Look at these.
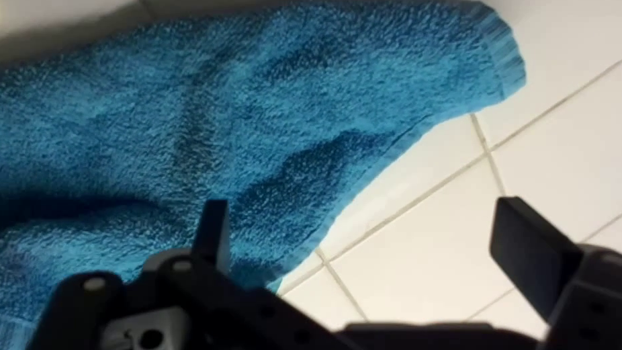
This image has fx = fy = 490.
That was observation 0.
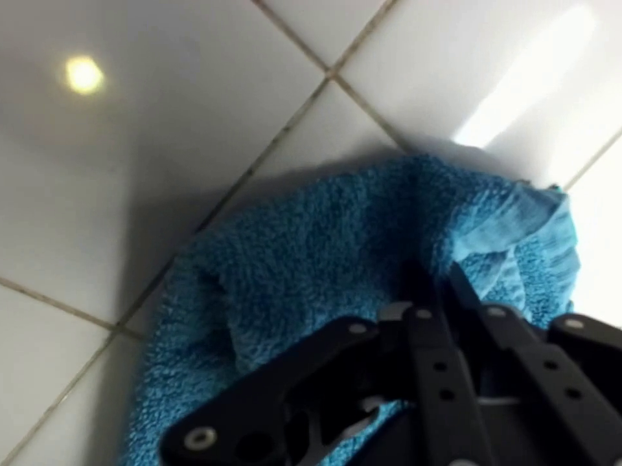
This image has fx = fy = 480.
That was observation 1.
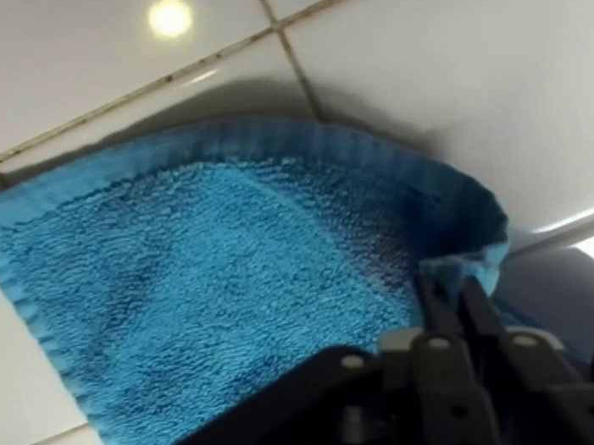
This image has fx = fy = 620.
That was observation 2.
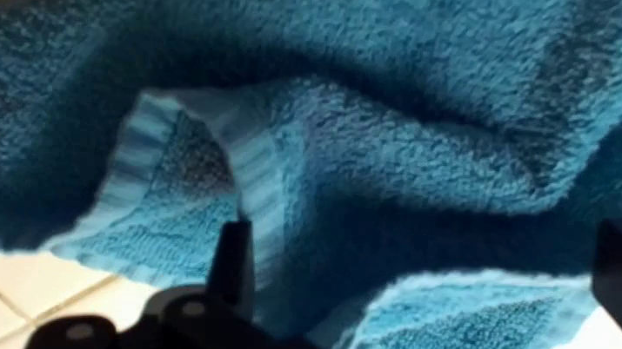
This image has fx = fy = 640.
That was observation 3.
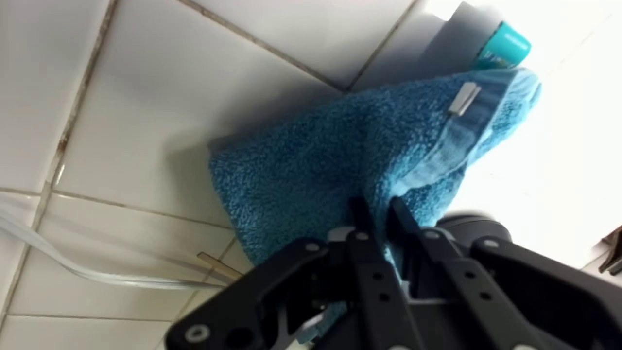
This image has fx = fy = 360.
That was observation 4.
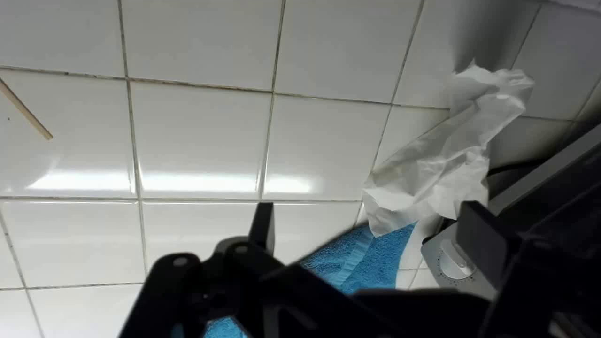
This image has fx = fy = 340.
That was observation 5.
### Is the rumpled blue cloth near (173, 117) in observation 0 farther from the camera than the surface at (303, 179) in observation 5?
No.

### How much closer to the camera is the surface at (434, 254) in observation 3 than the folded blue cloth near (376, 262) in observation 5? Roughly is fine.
0.23m.

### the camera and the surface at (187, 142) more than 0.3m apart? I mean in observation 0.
No.

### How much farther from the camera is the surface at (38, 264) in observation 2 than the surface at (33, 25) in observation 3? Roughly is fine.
0.07m.

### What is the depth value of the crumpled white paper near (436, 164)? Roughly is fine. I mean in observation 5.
~0.32m.

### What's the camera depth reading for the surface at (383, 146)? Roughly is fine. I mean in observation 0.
~0.25m.

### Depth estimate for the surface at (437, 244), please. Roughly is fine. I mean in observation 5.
~0.39m.

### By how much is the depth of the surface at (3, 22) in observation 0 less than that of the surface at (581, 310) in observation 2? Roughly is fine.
0.06m.

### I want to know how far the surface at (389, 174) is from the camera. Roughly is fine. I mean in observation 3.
~0.18m.

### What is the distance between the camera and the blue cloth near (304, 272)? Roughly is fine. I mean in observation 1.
~0.15m.

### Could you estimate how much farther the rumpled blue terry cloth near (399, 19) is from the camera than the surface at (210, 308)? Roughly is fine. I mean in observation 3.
~0.06m.

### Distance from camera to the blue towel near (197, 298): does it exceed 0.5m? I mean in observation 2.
No.

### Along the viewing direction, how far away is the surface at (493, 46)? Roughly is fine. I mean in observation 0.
~0.22m.

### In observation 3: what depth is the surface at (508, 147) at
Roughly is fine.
~0.19m.

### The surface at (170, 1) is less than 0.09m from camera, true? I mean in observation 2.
No.

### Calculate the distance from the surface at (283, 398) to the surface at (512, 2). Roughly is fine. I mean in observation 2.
~0.15m.

